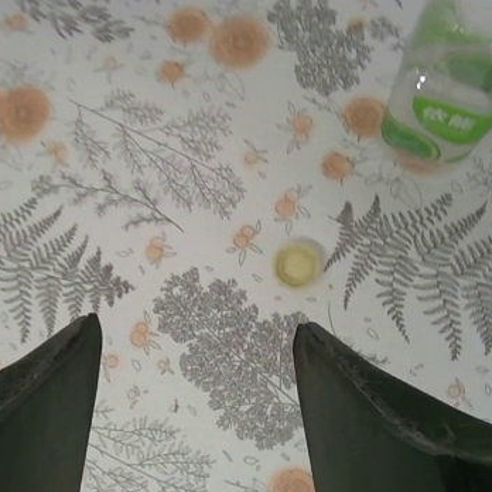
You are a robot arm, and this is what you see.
Treating the image as a 2D array with row 0 at the bottom, is the green-tinted bottle at <461, 69> in a lower-numbered row than the pale yellow bottle cap at <299, 262>? Answer: no
If you tore the picture into two strips with a vertical tear separating the pale yellow bottle cap at <299, 262> from the green-tinted bottle at <461, 69>, which strip would the pale yellow bottle cap at <299, 262> be on, the left or right strip? Answer: left
If x increases rightward in the image, is the image x of the green-tinted bottle at <461, 69> minus the image x of the pale yellow bottle cap at <299, 262> negative or positive? Answer: positive
